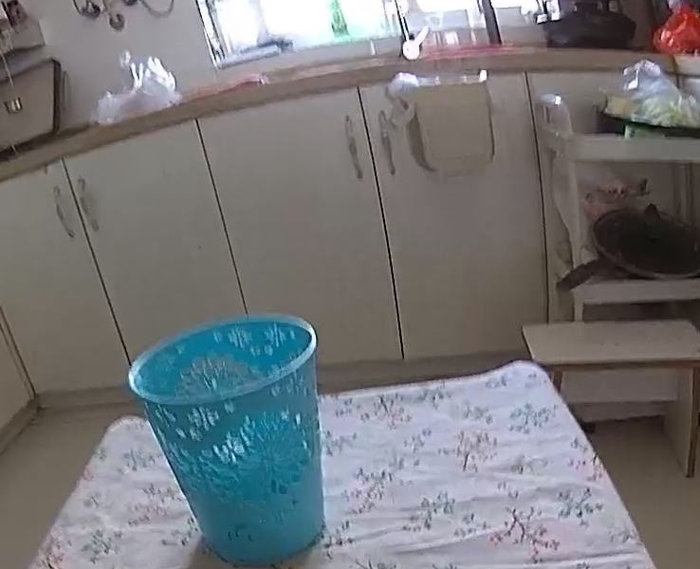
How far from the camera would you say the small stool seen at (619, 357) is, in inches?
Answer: 38.9
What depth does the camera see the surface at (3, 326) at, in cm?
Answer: 152.0
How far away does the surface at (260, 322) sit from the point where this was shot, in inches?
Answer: 18.2
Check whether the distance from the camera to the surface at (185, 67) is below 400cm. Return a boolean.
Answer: true
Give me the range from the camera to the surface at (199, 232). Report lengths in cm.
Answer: 140.4
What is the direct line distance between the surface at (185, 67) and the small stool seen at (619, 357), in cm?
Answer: 152.2
